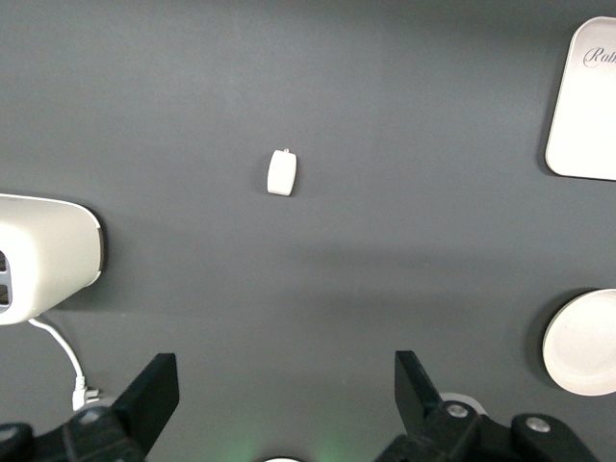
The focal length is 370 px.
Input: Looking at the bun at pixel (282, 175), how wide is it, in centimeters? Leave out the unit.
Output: 3.9
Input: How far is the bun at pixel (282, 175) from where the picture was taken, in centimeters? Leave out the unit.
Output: 53.5
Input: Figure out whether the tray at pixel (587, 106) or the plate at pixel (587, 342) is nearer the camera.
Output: tray
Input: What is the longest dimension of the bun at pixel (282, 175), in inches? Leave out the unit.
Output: 2.8
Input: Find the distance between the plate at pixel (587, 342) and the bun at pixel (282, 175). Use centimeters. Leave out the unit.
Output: 59.7
